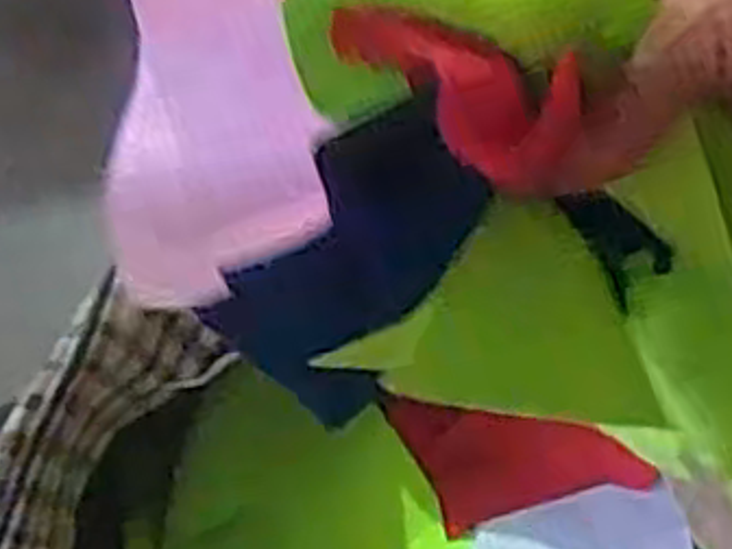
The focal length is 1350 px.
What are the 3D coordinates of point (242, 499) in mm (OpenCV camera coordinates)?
(-59, 109, 656)

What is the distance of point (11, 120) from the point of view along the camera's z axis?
3.150 ft

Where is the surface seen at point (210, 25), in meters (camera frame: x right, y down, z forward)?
(-0.041, -0.066, 0.367)

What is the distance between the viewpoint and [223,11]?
363 mm

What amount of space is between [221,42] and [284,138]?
0.031m

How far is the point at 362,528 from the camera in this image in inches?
26.06

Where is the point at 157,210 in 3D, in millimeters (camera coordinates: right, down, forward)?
(-59, -18, 395)

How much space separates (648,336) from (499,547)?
0.183m

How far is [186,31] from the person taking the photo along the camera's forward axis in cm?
37.3

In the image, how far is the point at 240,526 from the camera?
656 millimetres

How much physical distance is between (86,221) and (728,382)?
540 mm

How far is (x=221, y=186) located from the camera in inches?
15.29

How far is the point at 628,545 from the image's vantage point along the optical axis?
0.585m

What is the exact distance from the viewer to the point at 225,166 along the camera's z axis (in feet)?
1.268

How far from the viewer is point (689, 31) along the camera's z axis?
1.080 feet
